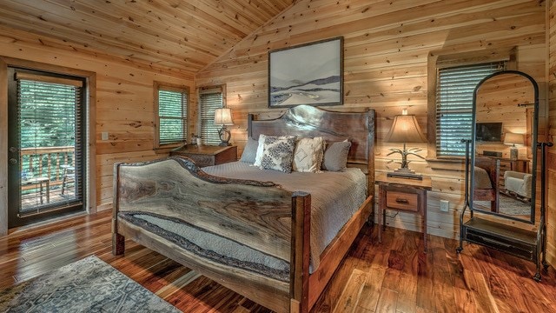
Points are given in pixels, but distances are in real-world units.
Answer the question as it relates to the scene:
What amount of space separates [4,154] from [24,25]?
1.41m

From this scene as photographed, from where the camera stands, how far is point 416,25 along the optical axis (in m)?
2.96

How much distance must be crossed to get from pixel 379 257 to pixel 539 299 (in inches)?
42.8

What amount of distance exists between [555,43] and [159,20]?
4.16 meters

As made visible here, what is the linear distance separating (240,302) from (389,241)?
5.92 feet

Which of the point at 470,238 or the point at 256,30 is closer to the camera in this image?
the point at 470,238

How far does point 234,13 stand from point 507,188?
384 centimetres

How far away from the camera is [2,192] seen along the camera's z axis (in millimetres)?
2859

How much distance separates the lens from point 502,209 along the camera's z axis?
8.21 feet

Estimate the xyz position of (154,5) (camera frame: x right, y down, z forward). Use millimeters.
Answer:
(-1479, -1800, 3086)

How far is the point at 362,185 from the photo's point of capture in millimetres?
2949

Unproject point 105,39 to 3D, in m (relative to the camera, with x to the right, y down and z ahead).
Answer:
(-2.25, -1.52, 3.37)

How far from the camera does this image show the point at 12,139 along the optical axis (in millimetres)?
2920

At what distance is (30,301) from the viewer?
175 centimetres

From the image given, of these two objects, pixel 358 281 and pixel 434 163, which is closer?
pixel 358 281

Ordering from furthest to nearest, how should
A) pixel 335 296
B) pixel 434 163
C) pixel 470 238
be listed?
pixel 434 163 > pixel 470 238 > pixel 335 296

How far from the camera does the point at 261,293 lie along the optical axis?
1.50m

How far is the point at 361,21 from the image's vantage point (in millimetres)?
3270

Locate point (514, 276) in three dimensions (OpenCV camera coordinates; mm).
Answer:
(1931, 982, 2107)

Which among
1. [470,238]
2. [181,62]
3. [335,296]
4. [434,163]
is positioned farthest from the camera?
[181,62]

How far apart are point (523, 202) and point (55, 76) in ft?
17.4

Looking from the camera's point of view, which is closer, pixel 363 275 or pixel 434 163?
pixel 363 275

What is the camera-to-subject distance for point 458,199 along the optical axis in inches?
114
